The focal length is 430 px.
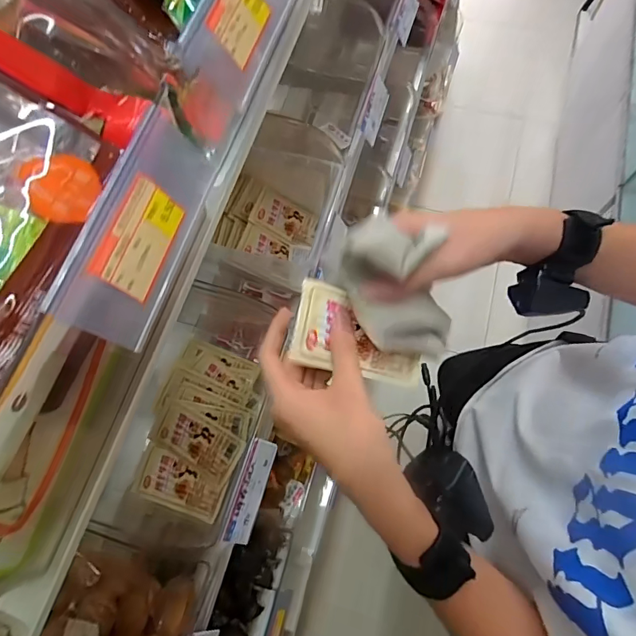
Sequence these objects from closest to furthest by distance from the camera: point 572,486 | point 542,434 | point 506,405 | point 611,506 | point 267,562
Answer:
point 611,506 → point 572,486 → point 542,434 → point 506,405 → point 267,562

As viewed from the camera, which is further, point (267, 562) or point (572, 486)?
point (267, 562)

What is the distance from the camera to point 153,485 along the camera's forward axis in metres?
0.525

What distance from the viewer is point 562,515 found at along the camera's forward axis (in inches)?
12.97

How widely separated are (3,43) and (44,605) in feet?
0.903

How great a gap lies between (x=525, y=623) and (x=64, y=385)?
357 mm

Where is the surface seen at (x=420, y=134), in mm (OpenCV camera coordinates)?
(341, -608, 1427)

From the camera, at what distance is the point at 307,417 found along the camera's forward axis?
0.299 meters

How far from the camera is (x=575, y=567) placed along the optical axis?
285 mm

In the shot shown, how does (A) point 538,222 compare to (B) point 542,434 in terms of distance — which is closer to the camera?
(A) point 538,222

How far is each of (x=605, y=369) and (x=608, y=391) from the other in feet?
0.095

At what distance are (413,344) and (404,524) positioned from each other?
13.5 cm

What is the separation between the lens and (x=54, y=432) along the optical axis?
0.696 feet

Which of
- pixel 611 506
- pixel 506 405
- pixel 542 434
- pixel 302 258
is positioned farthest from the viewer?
pixel 302 258

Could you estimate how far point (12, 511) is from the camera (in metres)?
0.190

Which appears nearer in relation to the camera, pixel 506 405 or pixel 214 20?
pixel 214 20

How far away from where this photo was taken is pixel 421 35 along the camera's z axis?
3.791ft

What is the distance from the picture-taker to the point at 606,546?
275 millimetres

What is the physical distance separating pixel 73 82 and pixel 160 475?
450 mm

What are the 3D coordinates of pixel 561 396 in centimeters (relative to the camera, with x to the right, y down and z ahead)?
(22.9, 7.4, 40.5)

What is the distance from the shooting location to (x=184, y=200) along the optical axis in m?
0.239

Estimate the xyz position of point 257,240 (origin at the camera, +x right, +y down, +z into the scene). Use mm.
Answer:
(-83, -107, 594)

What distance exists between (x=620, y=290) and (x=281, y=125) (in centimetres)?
42.2
